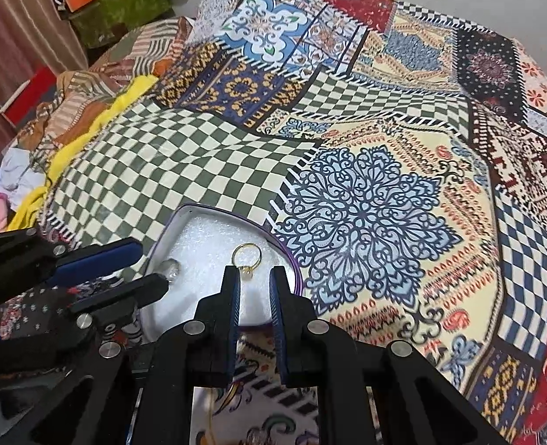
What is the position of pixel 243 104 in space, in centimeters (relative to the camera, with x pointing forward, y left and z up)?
(28.7, 3.2, 13.3)

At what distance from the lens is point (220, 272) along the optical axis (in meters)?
0.17

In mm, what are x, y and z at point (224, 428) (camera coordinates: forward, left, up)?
(112, 22, -110)

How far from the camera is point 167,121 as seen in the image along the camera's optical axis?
0.865 ft

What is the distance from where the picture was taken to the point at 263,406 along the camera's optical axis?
117 mm

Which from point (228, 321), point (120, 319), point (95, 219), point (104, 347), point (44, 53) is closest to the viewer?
point (104, 347)

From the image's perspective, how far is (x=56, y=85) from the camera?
641 millimetres

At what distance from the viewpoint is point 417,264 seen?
15.4 centimetres

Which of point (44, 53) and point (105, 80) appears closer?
point (105, 80)

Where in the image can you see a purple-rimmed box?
[294,265]

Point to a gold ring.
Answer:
(246, 257)

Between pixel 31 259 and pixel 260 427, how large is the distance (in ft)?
0.48

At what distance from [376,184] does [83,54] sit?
5.938 ft

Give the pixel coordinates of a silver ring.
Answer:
(173, 268)

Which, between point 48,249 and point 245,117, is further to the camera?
point 245,117

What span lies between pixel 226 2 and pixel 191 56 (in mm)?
128

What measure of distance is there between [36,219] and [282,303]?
383mm

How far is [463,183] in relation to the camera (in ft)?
0.57

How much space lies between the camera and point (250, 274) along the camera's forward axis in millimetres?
162

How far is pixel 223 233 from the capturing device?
178mm
